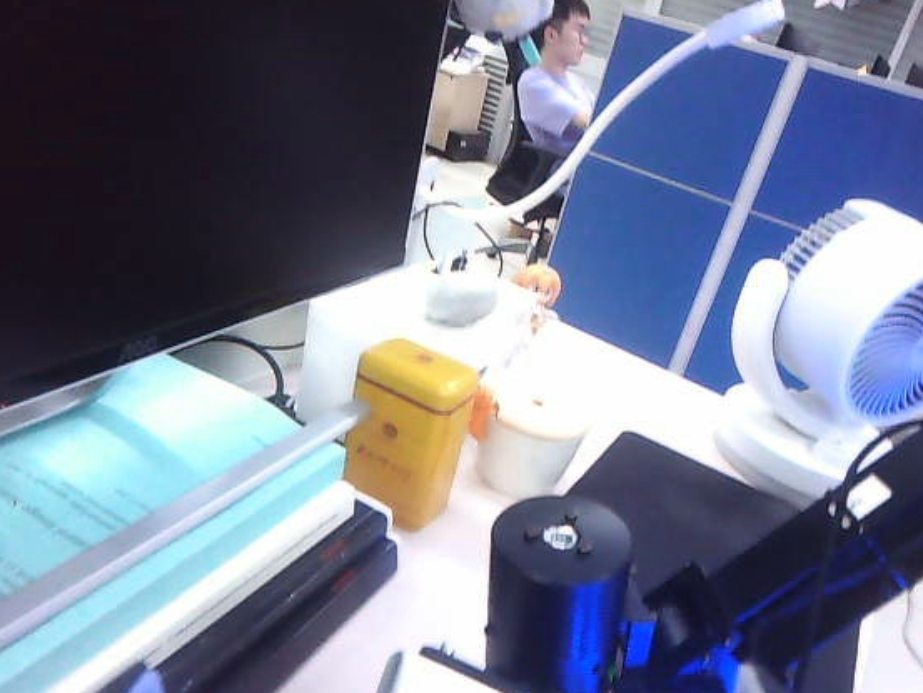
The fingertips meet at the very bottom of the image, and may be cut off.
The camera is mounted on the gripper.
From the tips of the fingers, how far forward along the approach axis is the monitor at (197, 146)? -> 32.4 centimetres or so.
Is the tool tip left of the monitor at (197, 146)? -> No.
